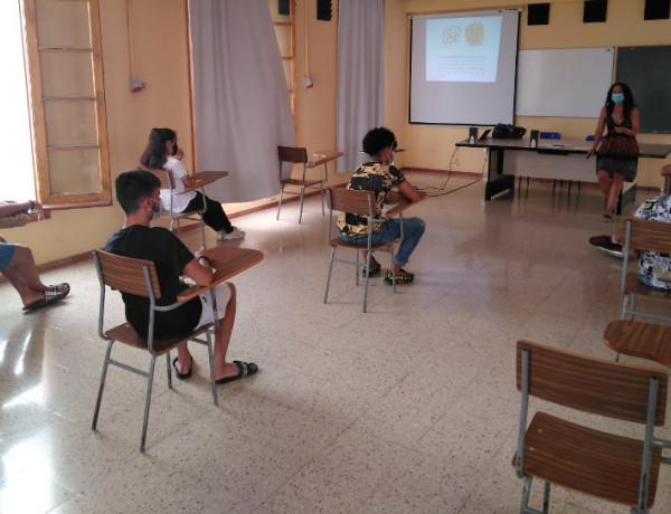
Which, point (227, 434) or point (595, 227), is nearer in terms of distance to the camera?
point (227, 434)

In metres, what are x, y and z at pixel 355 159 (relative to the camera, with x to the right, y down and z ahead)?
(0.26, -1.30, 8.73)

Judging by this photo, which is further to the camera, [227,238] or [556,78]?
[556,78]

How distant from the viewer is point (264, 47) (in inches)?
259

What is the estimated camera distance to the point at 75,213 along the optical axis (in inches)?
209

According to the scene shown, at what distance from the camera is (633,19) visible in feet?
26.0

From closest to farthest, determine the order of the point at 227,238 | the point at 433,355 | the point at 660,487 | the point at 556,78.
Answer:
the point at 660,487, the point at 433,355, the point at 227,238, the point at 556,78

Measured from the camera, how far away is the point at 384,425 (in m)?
2.85

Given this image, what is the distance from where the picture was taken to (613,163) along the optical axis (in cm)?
659

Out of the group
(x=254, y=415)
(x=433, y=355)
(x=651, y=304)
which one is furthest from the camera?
(x=651, y=304)

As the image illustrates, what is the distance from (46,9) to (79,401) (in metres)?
3.18

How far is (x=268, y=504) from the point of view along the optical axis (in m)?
2.34

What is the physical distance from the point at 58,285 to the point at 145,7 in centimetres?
256

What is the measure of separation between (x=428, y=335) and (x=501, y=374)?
1.96 ft

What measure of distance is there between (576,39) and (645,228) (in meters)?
6.12

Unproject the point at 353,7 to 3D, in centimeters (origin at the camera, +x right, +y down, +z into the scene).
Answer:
(23, -309, 815)

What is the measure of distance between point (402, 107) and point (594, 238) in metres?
4.89

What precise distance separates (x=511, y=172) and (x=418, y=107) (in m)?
2.47

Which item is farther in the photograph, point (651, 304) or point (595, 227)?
point (595, 227)

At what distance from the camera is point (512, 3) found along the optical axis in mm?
8578

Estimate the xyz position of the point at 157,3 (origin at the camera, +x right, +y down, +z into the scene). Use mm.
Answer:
(-1529, -2172, 5645)

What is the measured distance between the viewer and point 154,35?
5672 mm

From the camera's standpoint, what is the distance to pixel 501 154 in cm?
775
